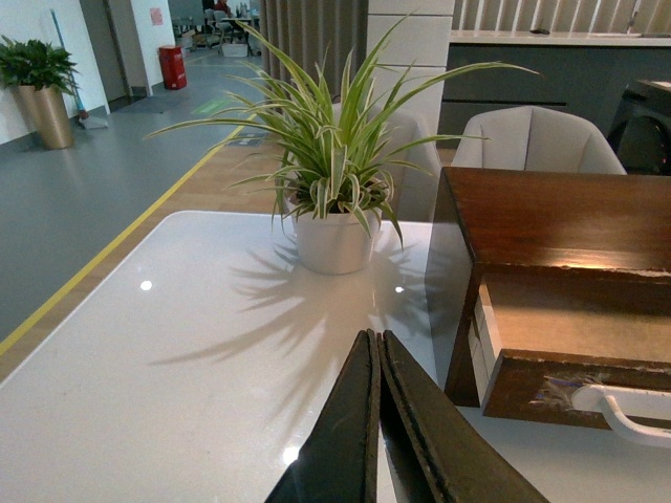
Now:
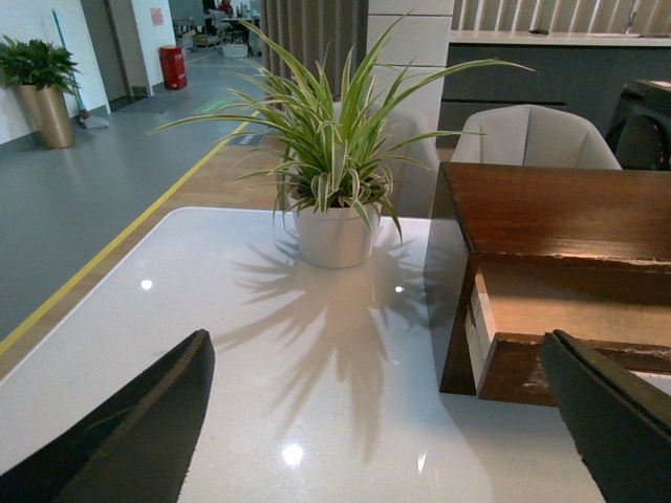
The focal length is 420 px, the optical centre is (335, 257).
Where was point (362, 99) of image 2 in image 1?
[362, 101]
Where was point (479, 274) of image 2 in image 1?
[483, 285]
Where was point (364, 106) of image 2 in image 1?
[364, 109]
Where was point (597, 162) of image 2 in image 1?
[599, 166]
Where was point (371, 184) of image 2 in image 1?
[371, 189]
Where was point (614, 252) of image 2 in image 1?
[623, 262]
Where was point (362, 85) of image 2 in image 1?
[362, 87]
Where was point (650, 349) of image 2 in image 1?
[662, 366]
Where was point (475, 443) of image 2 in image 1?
hidden
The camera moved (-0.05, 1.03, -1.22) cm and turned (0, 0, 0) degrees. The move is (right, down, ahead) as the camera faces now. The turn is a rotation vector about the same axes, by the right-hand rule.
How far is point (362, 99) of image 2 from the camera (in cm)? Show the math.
Match in image 1: (362, 101)
Lens distortion: small
Corrected for the turn = (362, 101) rotated by (0, 0, 0) degrees = (362, 101)
Shift in y = 101 - 99 = 2 px, too small to triangulate
Depth ~ 67.8 cm
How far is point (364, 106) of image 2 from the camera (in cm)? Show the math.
Match in image 1: (364, 109)
Lens distortion: small
Corrected for the turn = (364, 109) rotated by (0, 0, 0) degrees = (364, 109)
Shift in y = 109 - 106 = 3 px, too small to triangulate
Depth ~ 67.7 cm
